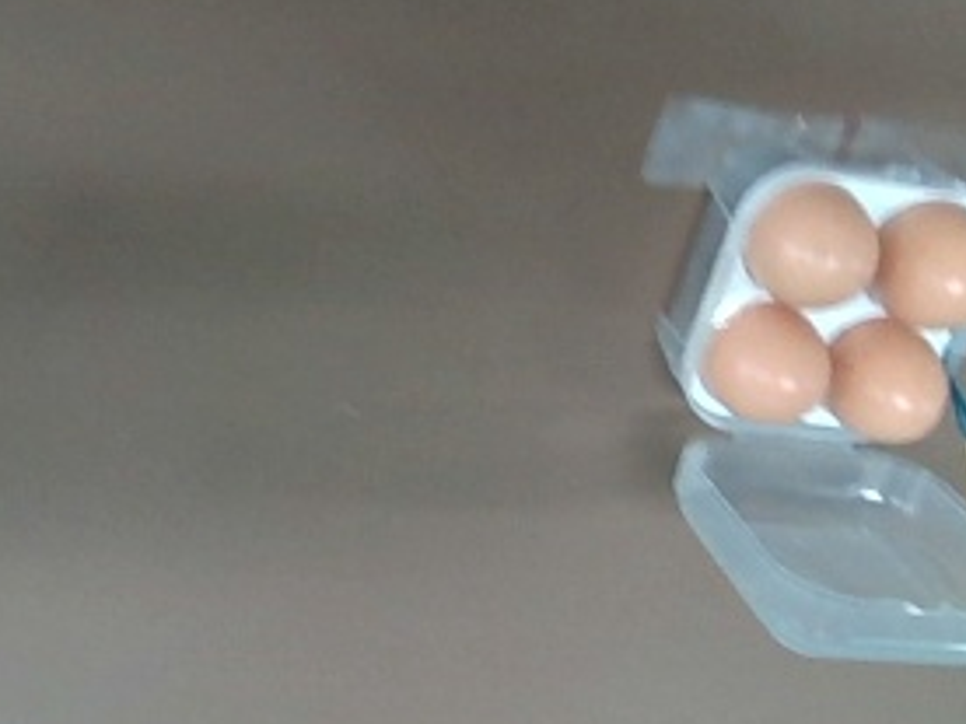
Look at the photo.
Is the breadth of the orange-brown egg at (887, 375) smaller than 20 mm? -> nope
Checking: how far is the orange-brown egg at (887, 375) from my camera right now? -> About 18.3 in.
